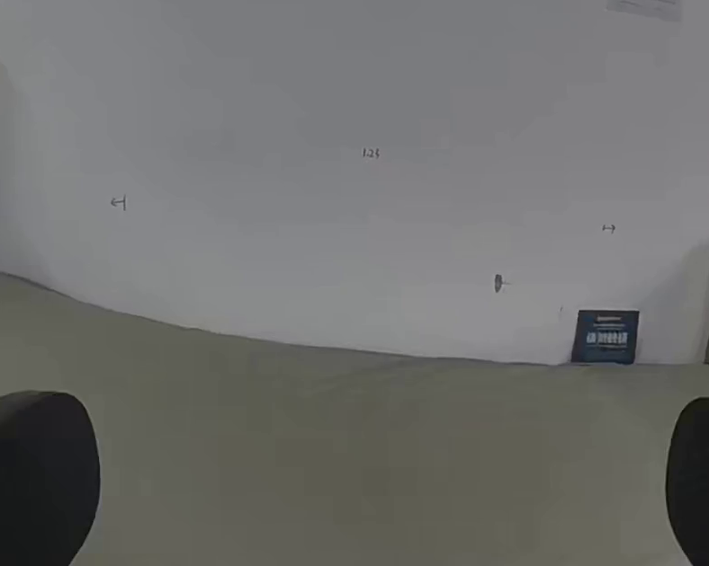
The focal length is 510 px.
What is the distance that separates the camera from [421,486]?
0.70 m

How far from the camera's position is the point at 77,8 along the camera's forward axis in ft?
3.70

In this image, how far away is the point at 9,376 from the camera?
0.78 meters

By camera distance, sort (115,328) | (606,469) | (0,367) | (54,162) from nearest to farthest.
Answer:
(606,469), (0,367), (115,328), (54,162)

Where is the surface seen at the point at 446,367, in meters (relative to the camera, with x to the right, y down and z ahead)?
(0.200, 0.193, 1.128)

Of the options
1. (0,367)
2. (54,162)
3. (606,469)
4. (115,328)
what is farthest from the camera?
(54,162)

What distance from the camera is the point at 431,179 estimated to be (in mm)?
1157

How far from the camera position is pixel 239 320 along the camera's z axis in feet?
4.17

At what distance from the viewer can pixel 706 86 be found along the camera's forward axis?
1042 millimetres

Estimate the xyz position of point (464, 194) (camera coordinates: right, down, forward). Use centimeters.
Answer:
(25.7, -20.2, 116.0)

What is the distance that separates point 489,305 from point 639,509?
2.193 feet

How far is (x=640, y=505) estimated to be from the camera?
62.1 centimetres

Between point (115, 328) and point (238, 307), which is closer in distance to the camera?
point (115, 328)

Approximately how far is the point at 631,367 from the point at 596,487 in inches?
22.71

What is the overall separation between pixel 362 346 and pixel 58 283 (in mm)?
854

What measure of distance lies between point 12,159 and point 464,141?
1.25m

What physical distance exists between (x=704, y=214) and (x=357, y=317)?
0.94 meters

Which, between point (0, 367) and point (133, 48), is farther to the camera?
point (133, 48)

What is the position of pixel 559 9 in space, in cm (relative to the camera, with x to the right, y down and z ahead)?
(49.6, -64.0, 103.4)

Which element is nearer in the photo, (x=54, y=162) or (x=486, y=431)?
(x=486, y=431)

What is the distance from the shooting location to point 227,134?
117.1 centimetres

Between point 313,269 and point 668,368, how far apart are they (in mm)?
902

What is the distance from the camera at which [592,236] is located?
1160 millimetres
